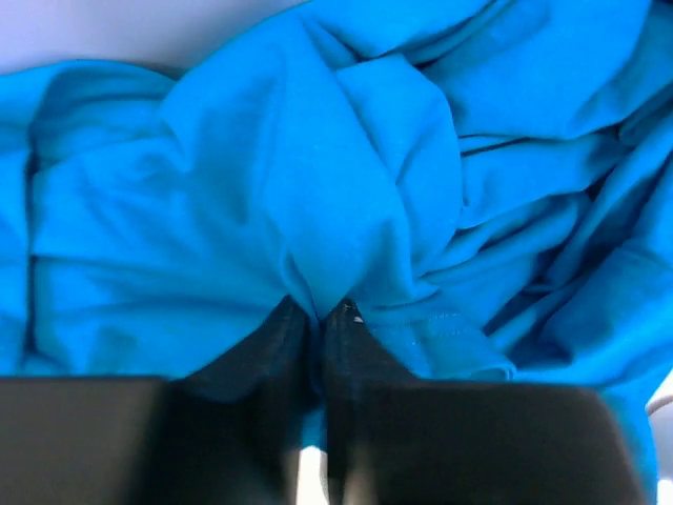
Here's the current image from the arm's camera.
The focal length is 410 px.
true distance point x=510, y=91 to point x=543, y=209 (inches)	1.8
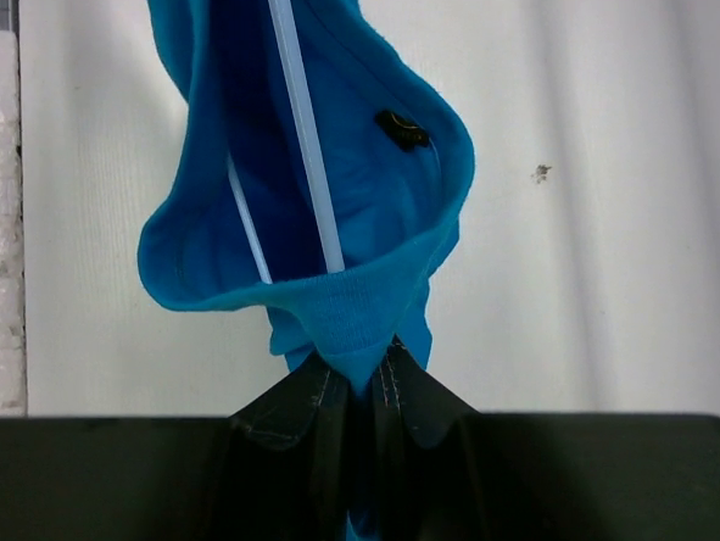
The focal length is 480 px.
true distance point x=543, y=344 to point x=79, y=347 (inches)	15.0
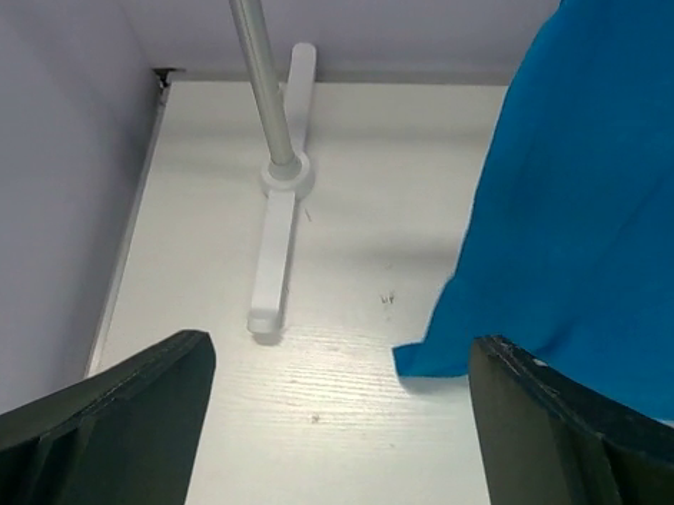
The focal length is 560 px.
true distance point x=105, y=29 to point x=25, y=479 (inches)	26.2
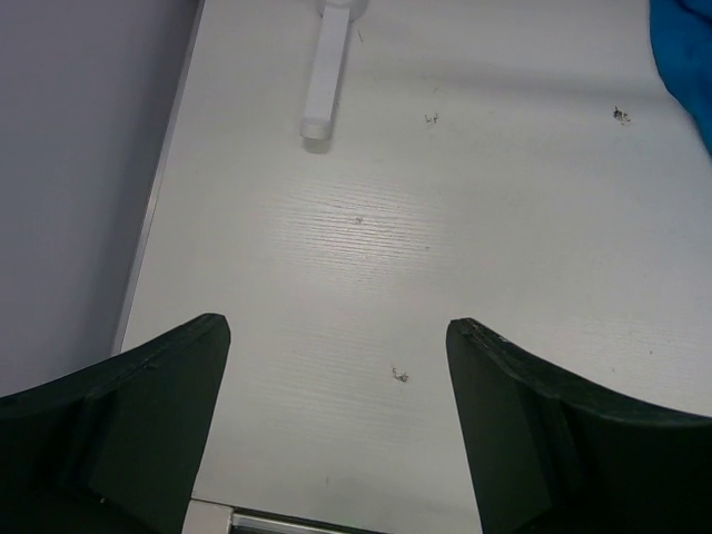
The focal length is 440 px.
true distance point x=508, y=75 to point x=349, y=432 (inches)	16.1
